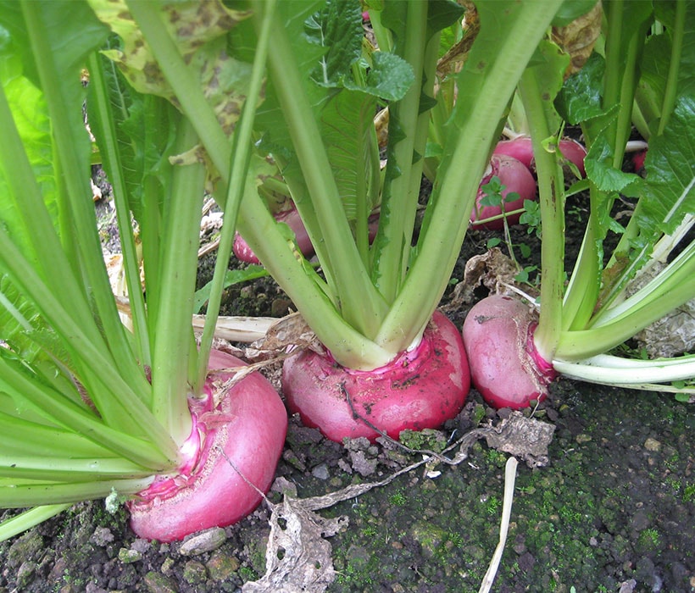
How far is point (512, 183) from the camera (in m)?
0.53
